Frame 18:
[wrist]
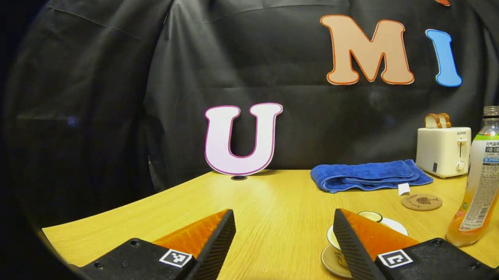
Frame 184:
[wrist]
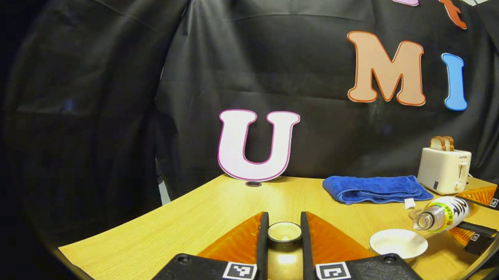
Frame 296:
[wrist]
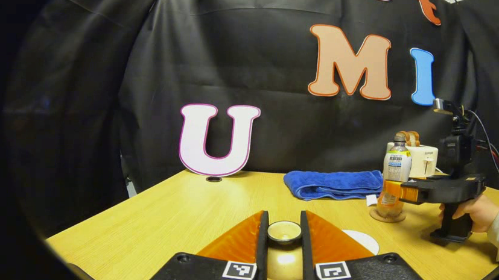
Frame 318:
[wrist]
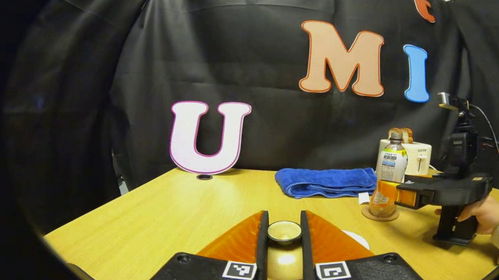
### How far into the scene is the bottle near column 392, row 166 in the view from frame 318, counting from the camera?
About 0.273 metres.

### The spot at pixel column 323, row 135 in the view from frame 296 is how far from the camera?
About 0.629 metres from the camera.

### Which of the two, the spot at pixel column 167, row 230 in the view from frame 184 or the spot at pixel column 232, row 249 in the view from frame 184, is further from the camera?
My answer is the spot at pixel column 167, row 230 in the view from frame 184.

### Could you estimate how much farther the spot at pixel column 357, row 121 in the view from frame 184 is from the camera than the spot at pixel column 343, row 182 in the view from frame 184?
That's about 0.096 metres.

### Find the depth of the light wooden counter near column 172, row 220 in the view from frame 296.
I'd estimate 0.310 metres.

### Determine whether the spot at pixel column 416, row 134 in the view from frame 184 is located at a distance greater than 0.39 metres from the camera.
Yes.

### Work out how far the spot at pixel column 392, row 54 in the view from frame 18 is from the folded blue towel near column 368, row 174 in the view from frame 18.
I'd say 0.480 metres.

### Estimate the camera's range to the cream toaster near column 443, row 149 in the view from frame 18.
About 0.292 metres.

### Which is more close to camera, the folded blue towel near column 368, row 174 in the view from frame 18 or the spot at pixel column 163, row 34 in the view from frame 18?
The folded blue towel near column 368, row 174 in the view from frame 18, by the look of it.

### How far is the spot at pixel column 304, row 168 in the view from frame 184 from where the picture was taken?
About 0.660 metres from the camera.

